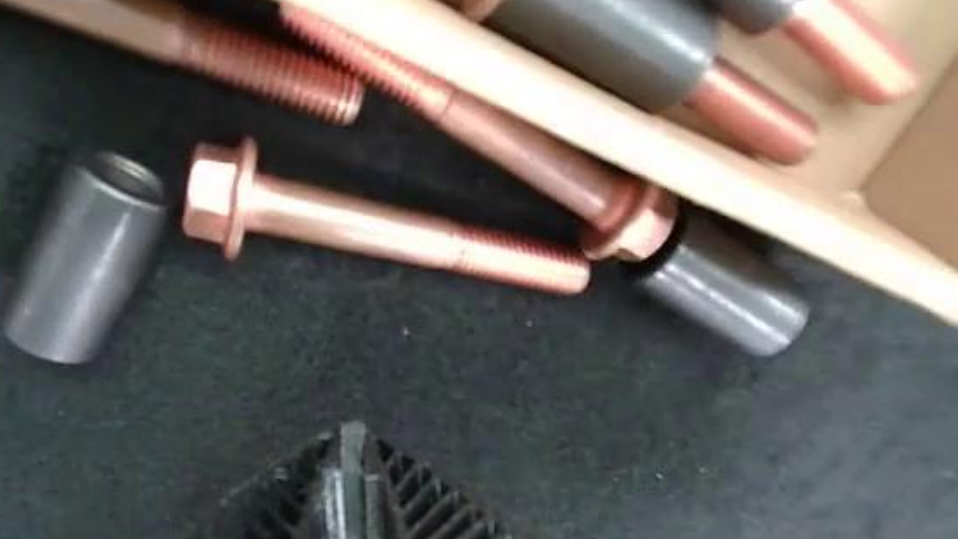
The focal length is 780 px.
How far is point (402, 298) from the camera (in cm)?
14.7
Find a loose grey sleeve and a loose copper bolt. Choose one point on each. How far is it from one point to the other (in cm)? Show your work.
Loose grey sleeve: pixel (87, 256), depth: about 12.2 cm
Loose copper bolt: pixel (360, 223), depth: about 13.3 cm
Offset across the image: about 4.2 cm
Depth offset = 13.3 - 12.2 = 1.1 cm
Straight-line distance = sqrt(offset across the image^2 + depth offset^2) = sqrt(4.2^2 + 1.1^2) = 4.3 cm
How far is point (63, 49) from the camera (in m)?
0.124
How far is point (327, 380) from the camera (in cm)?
15.2
